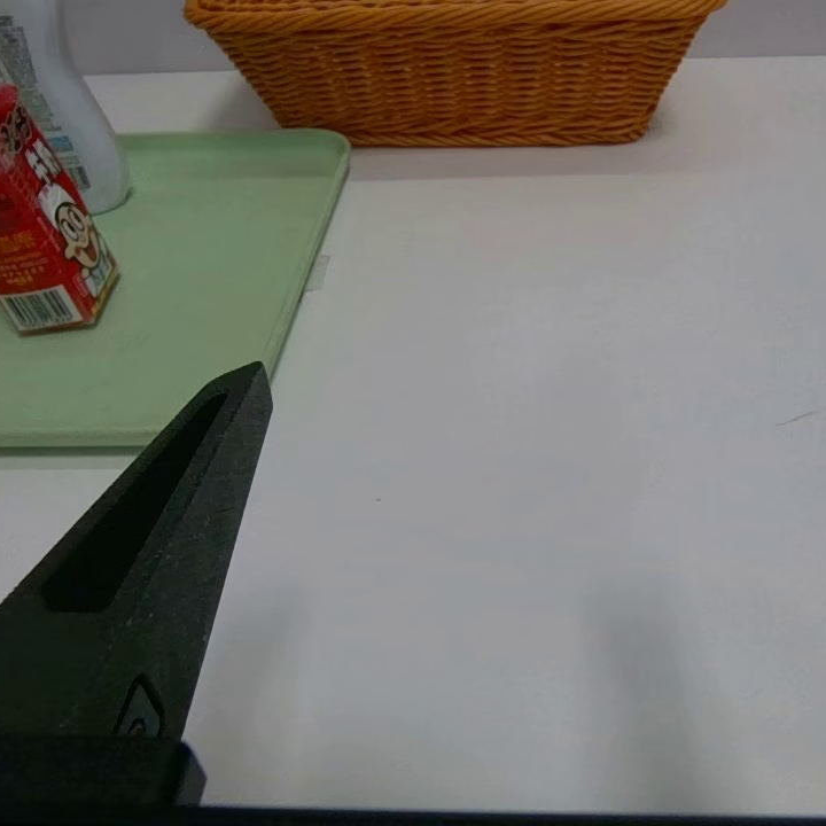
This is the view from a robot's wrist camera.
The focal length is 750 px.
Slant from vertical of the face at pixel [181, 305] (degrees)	90
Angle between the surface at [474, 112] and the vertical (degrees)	17
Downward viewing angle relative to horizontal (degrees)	42
